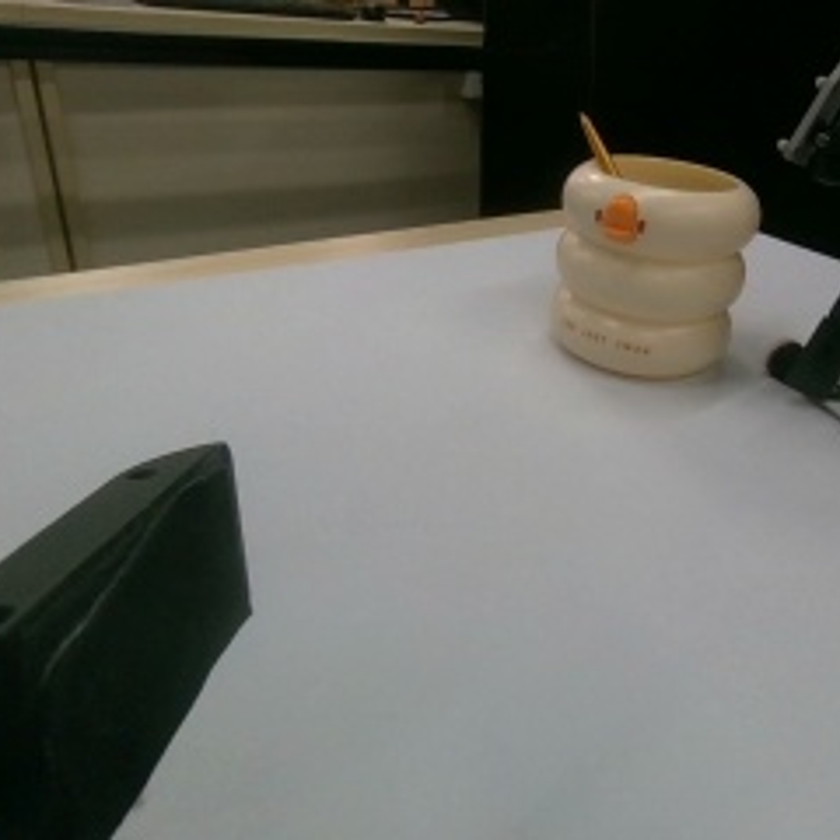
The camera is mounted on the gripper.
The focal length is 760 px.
The cup seen at x=652, y=271 sits thirty-seven centimetres from the camera.
The physical width of the cup seen at x=652, y=271 comes out to ten centimetres.
